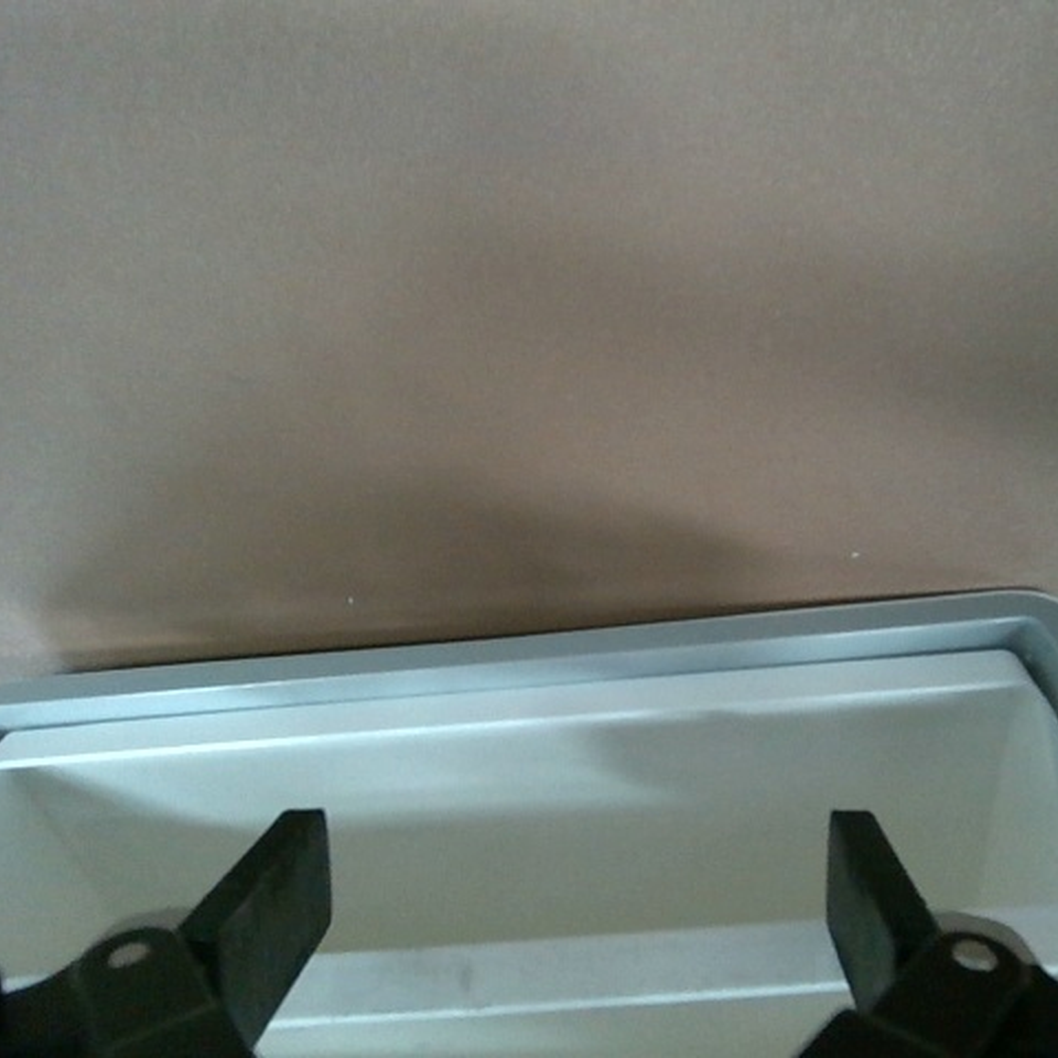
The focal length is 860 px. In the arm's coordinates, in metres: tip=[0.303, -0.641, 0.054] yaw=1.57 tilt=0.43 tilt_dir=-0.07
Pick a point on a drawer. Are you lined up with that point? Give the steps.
Drawer: pixel (583, 657)
Where the gripper would land: (579, 861)
Offset right in the image ~ -0.002 m
Offset up in the image ~ 0.012 m
Image right, in the arm's axes = (cos(yaw), sin(yaw)) = (cos(1.57), sin(1.57)) = (0.001, 1.000)
Image up, in the arm's axes = (-sin(yaw), cos(yaw)) = (-1.000, 0.001)
Move = offset right * image right + offset up * image up = -0.002 * (0.001, 1.000) + 0.012 * (-1.000, 0.001) = (-0.012, -0.002) m
Goal = tip + move = (0.303, -0.641) + (-0.012, -0.002) = (0.291, -0.643) m
Distance to move = sqrt((-0.012)**2 + (-0.002)**2) = 0.012 m
Lined up (within 0.02 m)? 0.012 < 0.02, so yes
